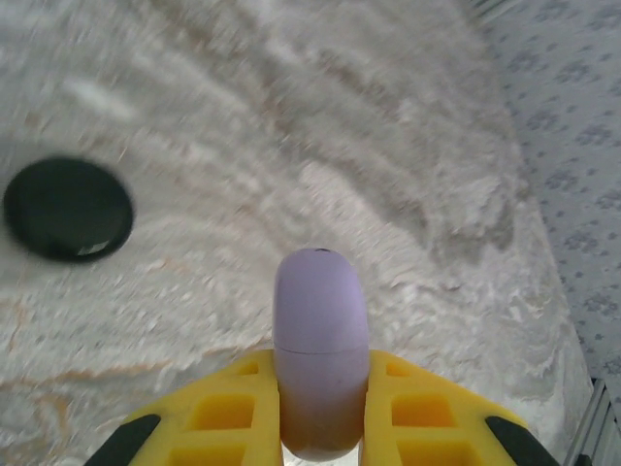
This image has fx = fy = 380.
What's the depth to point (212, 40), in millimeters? 256 mm
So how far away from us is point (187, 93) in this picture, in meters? 0.234 m
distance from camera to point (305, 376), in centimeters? 7.2 cm
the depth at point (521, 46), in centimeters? 70.0 cm
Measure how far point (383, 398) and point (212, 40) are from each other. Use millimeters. 260 mm
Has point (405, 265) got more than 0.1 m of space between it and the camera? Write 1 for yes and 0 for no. 1
